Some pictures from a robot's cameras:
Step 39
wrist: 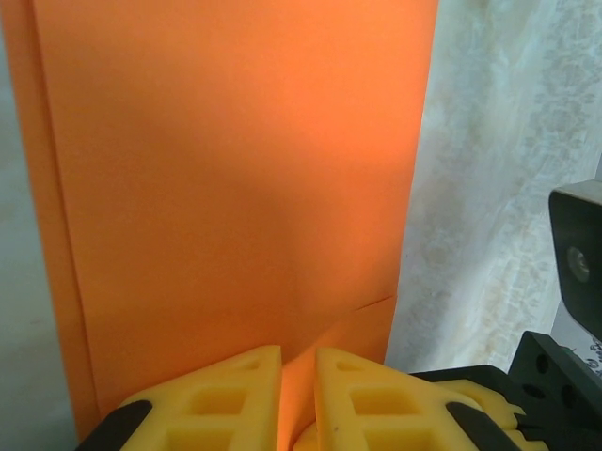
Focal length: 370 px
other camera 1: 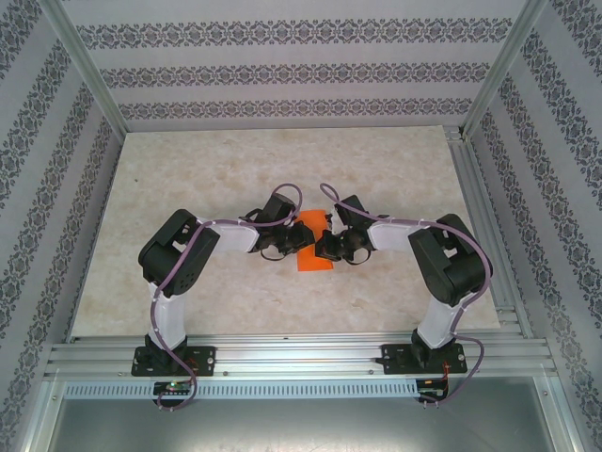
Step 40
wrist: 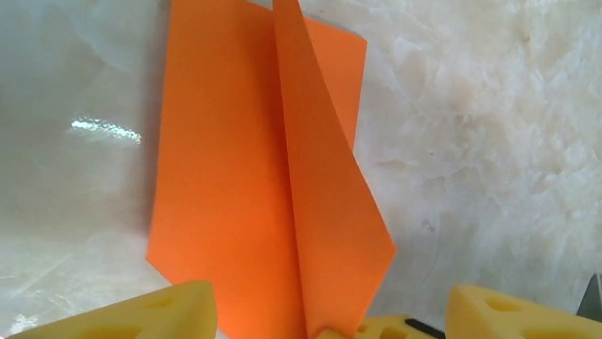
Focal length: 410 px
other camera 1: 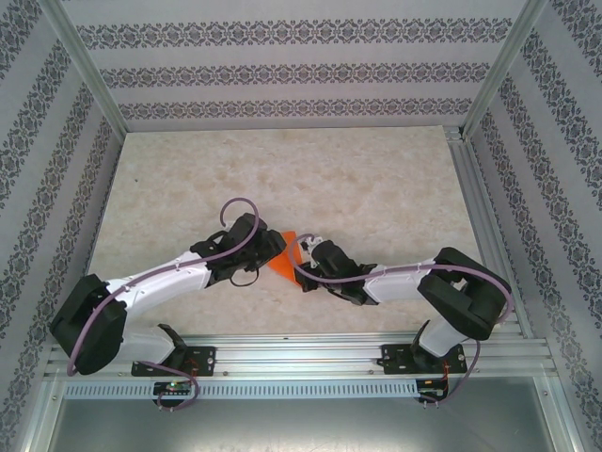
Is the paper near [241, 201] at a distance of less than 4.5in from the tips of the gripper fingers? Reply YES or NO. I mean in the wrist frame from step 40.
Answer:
YES
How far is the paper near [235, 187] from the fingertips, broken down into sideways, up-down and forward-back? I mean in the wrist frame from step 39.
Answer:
Left: 0.5in / up: 1.9in / forward: 0.0in
